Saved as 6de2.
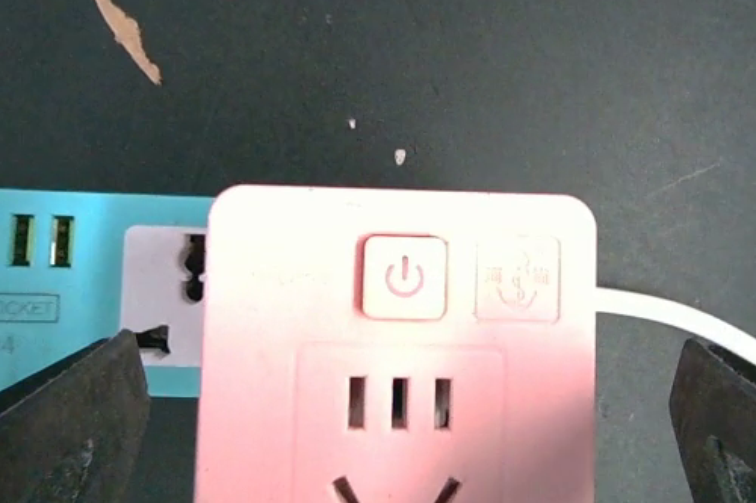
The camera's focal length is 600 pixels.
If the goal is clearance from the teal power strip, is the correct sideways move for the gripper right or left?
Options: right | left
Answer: right
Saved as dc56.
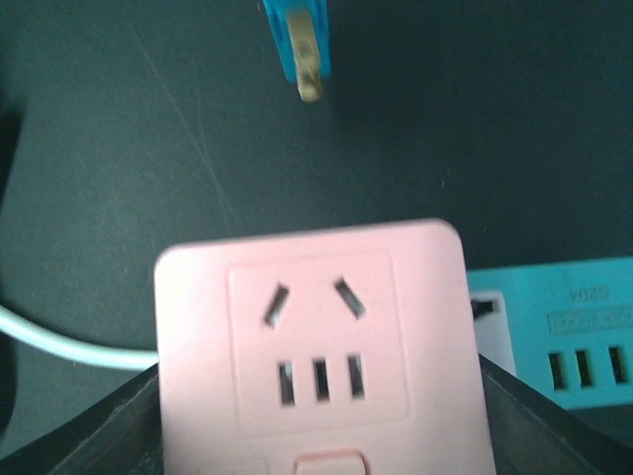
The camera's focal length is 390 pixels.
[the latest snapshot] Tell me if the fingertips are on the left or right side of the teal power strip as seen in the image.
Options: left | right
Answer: left
